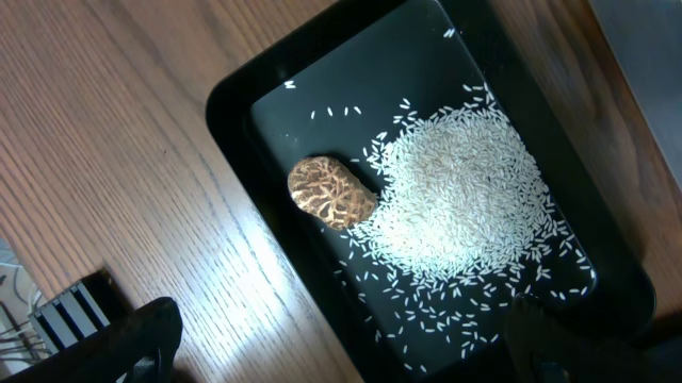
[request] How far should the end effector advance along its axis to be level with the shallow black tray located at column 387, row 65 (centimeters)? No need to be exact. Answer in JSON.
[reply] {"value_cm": 19}
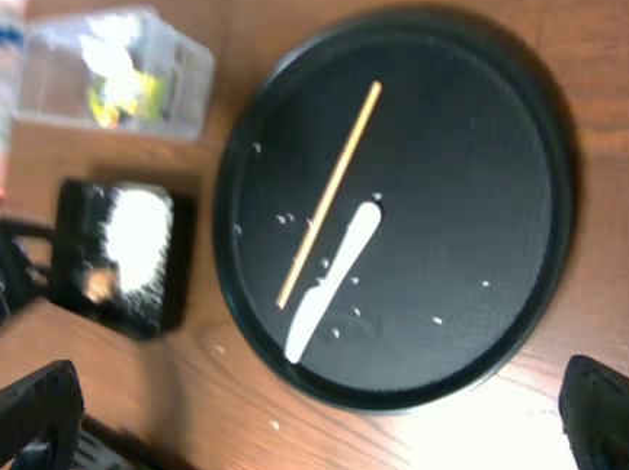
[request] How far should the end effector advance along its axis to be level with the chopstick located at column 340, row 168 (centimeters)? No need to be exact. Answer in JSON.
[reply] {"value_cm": 37}
